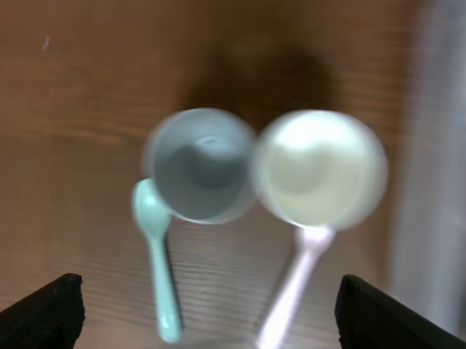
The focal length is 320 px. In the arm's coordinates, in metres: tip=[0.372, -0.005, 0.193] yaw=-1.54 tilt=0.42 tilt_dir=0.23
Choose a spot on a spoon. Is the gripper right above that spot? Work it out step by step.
Spoon: pixel (153, 217)
Where the gripper would land: (219, 221)
Error right in the image ≈ -0.063 m
Error up in the image ≈ -0.011 m
Image right, in the arm's axes = (cos(yaw), sin(yaw)) = (cos(-1.54), sin(-1.54)) = (0.031, -1.000)
Image up, in the arm's axes = (-sin(yaw), cos(yaw)) = (1.000, 0.031)
Move = error right × image right + error up × image up = -0.063 × (0.031, -1.000) + (-0.011) × (1.000, 0.031) = (-0.013, 0.063) m
Goal = tip + move = (0.372, -0.005) + (-0.013, 0.063) = (0.359, 0.058) m
Length of the move = √((-0.013)² + 0.063²) = 0.064 m
Lined up (within 0.02 m)? 0.064 ≥ 0.02, so no
